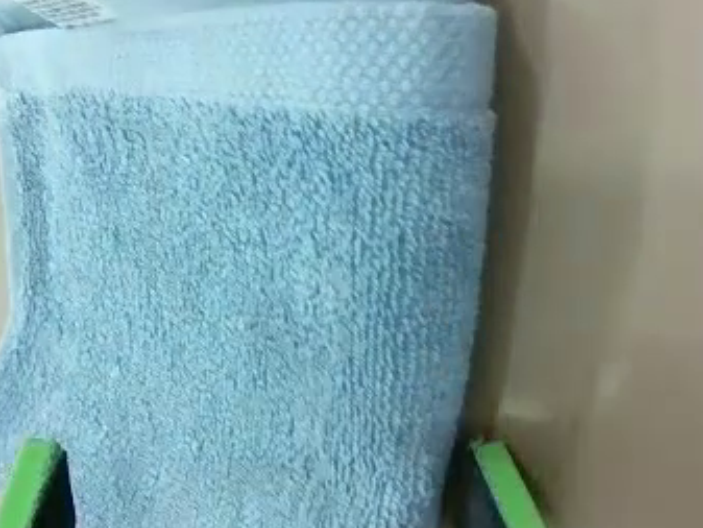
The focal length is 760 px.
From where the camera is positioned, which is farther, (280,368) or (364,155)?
(280,368)

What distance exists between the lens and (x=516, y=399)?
0.466ft

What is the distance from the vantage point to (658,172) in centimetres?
11.9

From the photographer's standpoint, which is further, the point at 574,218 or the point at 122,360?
the point at 122,360

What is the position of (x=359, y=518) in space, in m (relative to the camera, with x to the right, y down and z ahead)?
(0.002, 0.049, 0.139)

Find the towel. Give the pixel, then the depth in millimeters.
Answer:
(247, 334), 152 millimeters

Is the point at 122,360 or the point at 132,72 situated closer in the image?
the point at 132,72

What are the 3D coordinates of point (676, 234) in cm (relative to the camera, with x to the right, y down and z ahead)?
(5.4, -0.5, 11.8)

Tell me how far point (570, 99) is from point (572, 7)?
16 mm

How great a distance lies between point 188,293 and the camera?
6.46 inches

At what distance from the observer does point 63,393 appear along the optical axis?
0.689 feet

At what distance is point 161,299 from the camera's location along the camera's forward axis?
0.171 meters

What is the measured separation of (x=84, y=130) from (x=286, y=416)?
0.292 ft

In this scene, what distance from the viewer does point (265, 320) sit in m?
0.147

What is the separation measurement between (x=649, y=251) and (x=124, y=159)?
117 millimetres

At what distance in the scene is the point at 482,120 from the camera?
0.125 meters

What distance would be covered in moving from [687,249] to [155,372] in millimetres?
123

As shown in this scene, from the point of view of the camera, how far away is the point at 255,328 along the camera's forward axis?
15.1 cm
